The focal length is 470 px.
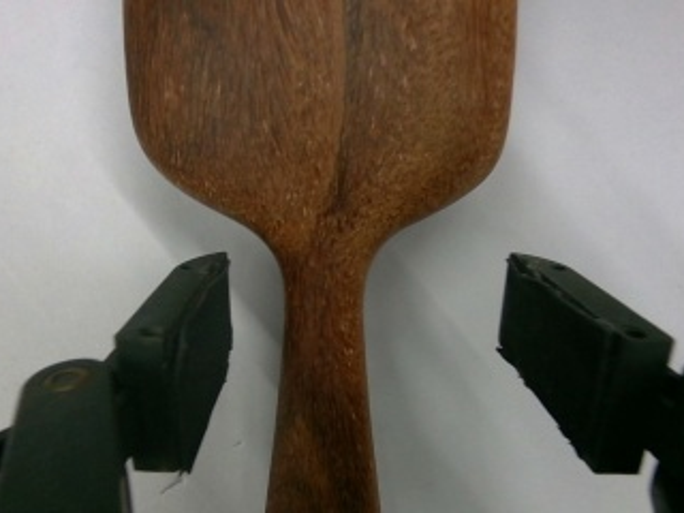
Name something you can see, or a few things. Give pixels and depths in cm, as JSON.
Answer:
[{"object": "hairbrush", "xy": [330, 193], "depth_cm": 7.7}]

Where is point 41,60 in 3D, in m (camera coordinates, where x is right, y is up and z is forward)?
(-0.081, 0.052, 0.121)

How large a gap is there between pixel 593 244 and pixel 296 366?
9.8 centimetres

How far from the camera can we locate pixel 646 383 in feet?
0.221

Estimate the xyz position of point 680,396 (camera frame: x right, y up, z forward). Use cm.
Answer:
(4.7, -1.9, 6.5)

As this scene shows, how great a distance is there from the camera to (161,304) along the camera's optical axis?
7.3 cm

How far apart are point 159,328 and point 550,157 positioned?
117mm

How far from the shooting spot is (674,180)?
13.8cm

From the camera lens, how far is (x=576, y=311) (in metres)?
0.075

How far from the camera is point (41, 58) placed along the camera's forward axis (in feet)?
0.397

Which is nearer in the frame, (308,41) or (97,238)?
(308,41)

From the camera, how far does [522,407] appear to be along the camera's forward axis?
12.8cm

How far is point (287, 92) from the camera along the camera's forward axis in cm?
7.5

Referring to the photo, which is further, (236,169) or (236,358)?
(236,358)

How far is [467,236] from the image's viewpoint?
130 mm

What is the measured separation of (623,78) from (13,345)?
0.184m

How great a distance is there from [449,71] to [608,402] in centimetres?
5.7

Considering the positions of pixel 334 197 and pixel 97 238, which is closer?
pixel 334 197
